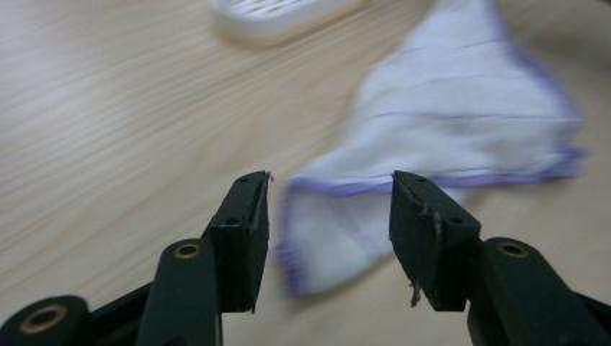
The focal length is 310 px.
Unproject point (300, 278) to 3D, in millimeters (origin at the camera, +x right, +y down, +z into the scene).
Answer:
(-2, 50, 147)

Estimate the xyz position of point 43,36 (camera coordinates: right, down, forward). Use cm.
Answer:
(-19.1, -10.0, 22.7)

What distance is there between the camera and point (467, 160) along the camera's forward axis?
0.19 metres

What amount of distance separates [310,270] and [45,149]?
0.16 m

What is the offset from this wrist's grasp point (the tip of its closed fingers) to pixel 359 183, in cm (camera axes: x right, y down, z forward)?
(1.9, -0.2, 5.6)

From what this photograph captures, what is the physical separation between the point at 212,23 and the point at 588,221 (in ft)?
1.00

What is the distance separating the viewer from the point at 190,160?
17.9 centimetres

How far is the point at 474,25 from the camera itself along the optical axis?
9.44 inches

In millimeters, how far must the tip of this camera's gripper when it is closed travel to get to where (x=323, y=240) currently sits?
54

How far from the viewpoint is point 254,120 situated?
20.3 cm

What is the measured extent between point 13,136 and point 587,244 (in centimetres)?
33.0

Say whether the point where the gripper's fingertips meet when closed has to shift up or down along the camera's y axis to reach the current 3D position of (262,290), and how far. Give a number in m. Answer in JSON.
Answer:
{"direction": "down", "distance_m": 0.046}

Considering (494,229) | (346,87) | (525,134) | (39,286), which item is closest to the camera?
(39,286)

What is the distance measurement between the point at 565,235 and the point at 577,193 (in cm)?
3.9

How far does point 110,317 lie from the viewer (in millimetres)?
60

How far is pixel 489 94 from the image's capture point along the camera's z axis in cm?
20.4

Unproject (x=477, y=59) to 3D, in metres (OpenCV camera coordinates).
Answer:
(0.123, -0.081, 0.223)

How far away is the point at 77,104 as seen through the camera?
19.3 centimetres

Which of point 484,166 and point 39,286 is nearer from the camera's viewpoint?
point 39,286

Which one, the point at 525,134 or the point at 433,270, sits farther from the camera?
the point at 525,134

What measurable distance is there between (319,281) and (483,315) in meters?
0.09

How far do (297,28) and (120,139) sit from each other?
0.537 ft

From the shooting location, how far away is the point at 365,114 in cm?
20.1

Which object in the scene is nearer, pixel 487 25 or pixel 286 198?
pixel 286 198

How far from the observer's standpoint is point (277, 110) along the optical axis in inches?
8.32

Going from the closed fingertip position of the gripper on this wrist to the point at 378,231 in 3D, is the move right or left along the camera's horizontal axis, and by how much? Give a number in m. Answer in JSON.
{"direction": "right", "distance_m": 0.029}

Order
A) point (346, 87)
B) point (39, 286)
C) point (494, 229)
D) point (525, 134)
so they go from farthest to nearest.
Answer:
point (346, 87) > point (525, 134) > point (494, 229) > point (39, 286)
